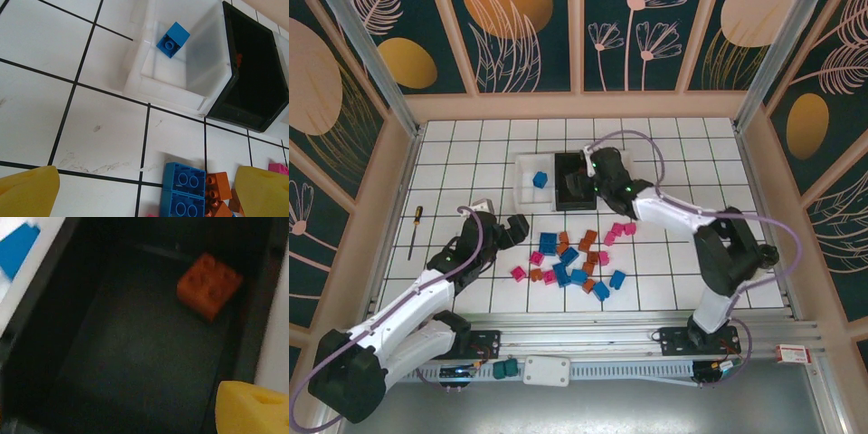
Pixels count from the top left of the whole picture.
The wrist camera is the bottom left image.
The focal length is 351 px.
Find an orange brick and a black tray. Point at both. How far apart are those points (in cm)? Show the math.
Orange brick: pixel (210, 284), depth ≈ 23.1 cm
Black tray: pixel (151, 360), depth ≈ 23.6 cm
Difference in the image plane ≈ 6.4 cm
Depth difference = 23.6 - 23.1 = 0.5 cm
Total distance = √(difference in the image plane² + depth difference²) = √(6.4² + 0.5²) = 6.4 cm
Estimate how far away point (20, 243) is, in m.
0.263
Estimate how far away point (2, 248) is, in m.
0.264
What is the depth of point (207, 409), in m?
0.215
